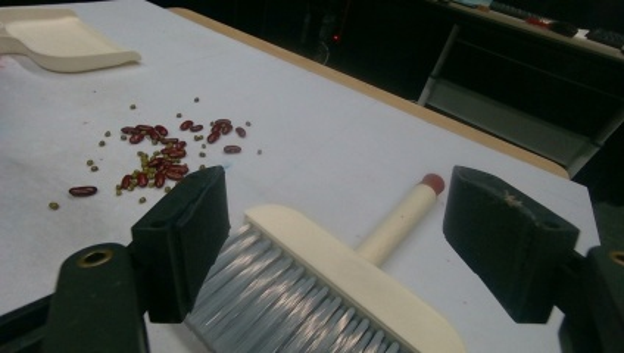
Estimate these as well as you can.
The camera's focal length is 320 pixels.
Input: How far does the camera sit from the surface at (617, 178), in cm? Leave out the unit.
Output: 140.5
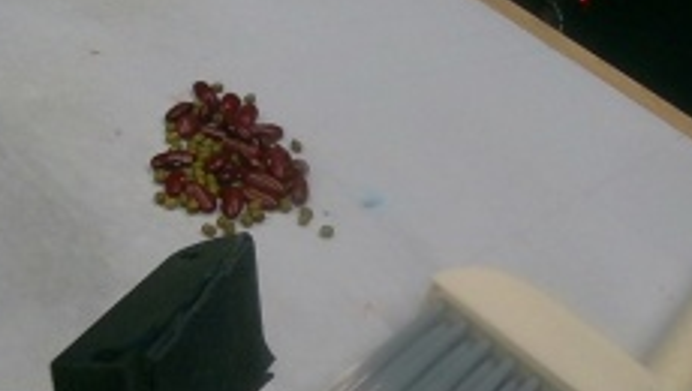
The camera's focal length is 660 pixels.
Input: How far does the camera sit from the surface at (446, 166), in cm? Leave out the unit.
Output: 31.3
